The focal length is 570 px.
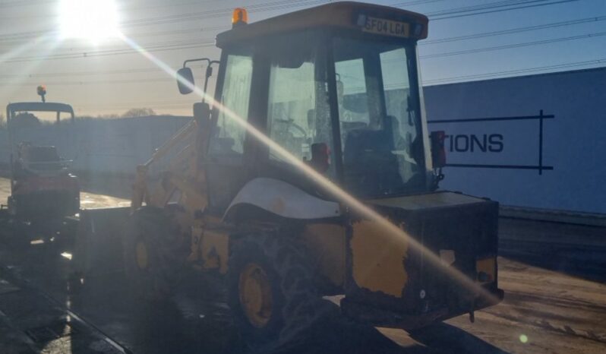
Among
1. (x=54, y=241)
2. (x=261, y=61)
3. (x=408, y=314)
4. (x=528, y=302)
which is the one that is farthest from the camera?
(x=54, y=241)

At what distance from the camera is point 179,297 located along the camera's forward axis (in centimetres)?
735

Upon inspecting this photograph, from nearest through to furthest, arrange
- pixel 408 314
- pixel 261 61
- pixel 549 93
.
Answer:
pixel 408 314 < pixel 261 61 < pixel 549 93

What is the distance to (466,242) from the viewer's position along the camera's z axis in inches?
200

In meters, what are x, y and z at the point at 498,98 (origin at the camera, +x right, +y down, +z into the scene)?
(4.90, -1.97, 14.23)

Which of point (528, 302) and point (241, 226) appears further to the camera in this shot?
point (528, 302)

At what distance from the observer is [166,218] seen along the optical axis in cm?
704

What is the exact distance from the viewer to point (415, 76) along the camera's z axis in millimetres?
5750

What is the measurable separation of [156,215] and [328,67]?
324 centimetres

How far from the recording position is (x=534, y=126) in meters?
13.6

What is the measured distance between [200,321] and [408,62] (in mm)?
3612

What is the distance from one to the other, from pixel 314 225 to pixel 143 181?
3.33 metres

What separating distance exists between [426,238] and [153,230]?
3598 millimetres

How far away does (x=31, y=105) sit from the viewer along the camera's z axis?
1198cm

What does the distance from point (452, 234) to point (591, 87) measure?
9.56 metres

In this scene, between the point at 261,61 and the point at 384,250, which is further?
the point at 261,61

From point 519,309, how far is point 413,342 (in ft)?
6.35

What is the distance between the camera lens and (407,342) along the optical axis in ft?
18.7

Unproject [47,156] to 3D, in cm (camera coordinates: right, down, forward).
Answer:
(-495, -40, 1099)

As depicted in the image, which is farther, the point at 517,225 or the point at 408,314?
the point at 517,225

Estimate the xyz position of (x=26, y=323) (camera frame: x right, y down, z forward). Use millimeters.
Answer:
(-3055, 1618, 6285)

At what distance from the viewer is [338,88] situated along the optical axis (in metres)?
5.20

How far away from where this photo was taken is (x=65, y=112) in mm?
12297
